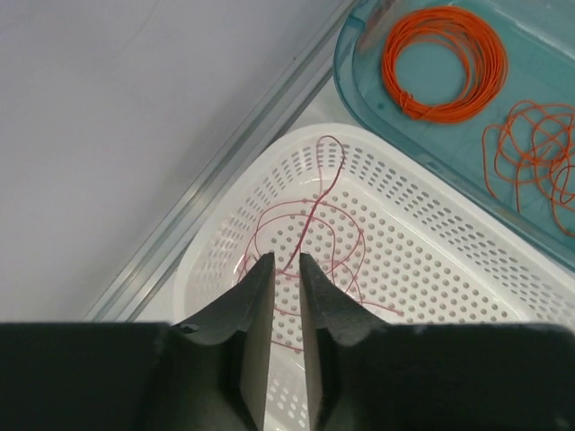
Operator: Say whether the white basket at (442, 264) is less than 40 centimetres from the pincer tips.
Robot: yes
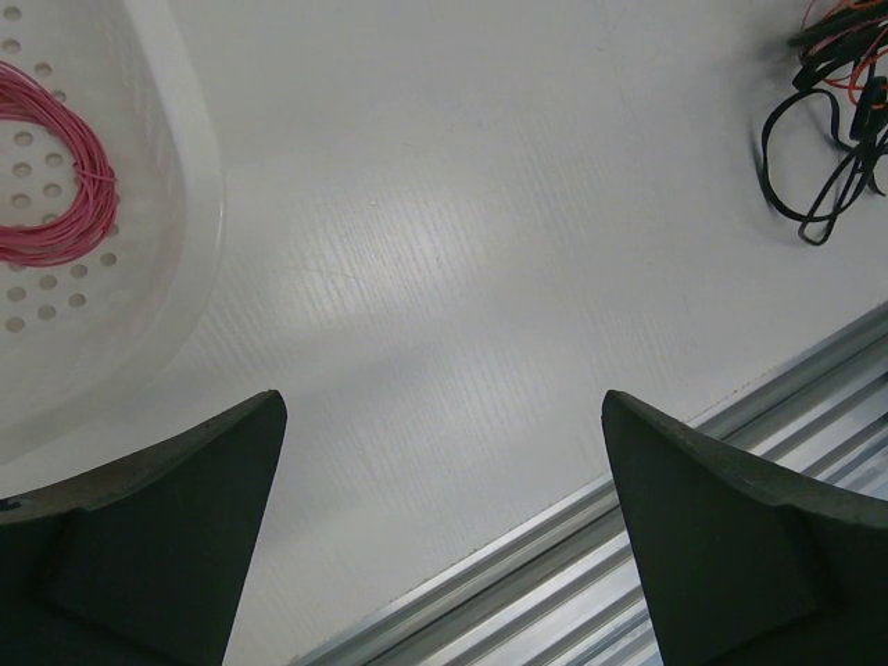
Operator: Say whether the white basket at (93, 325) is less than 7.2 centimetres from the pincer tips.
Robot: no
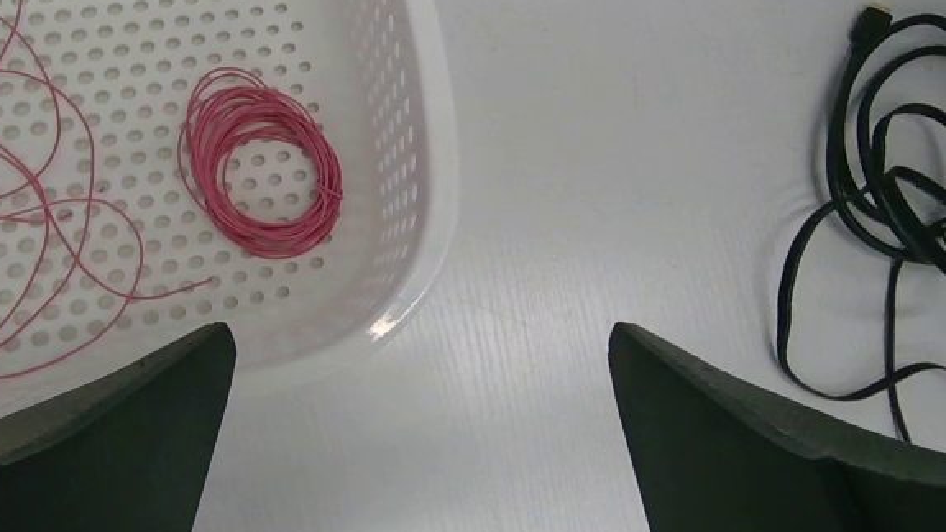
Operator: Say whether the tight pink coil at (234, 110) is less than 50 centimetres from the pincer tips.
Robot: yes
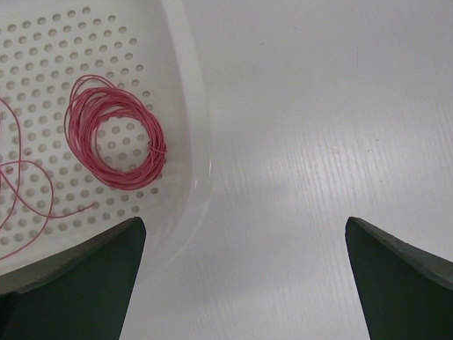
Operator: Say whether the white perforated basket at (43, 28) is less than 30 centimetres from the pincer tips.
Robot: yes
